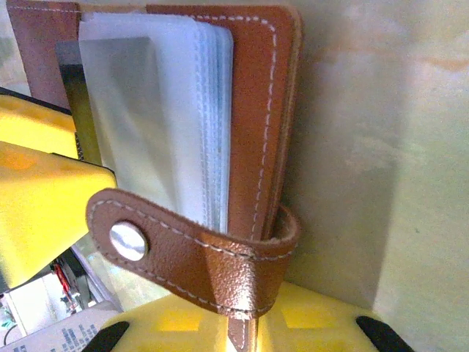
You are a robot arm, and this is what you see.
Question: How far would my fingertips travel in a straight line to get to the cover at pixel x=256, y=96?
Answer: 0.063m.

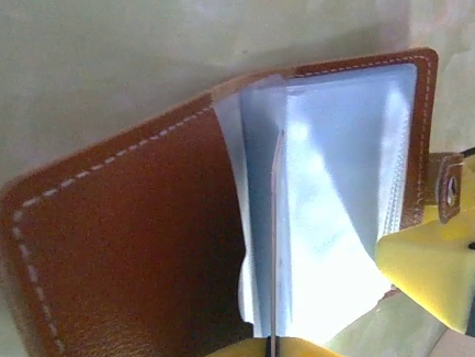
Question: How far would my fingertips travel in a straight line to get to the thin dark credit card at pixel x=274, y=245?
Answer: 0.026m.

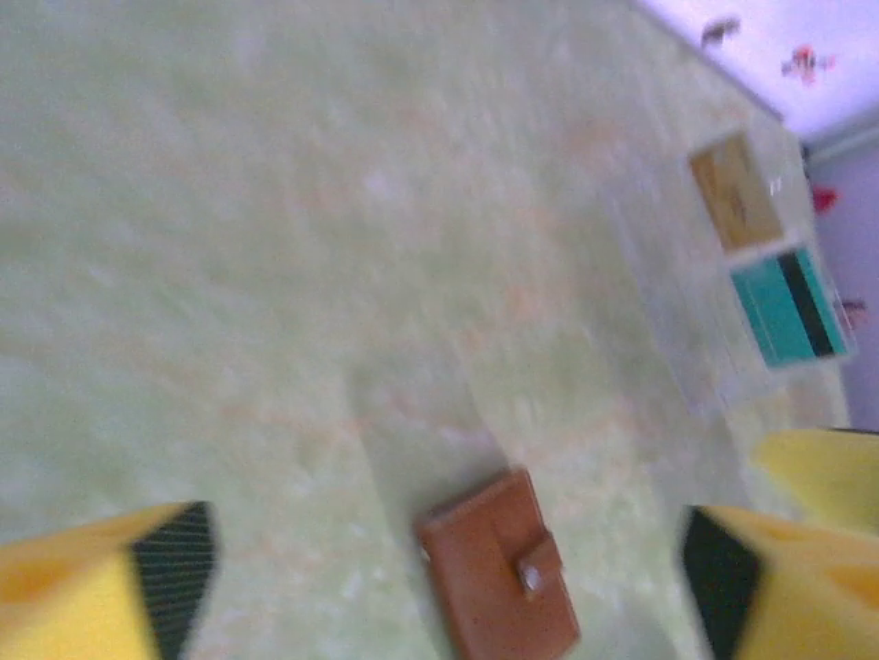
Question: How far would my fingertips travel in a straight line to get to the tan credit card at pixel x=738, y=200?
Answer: 0.417m.

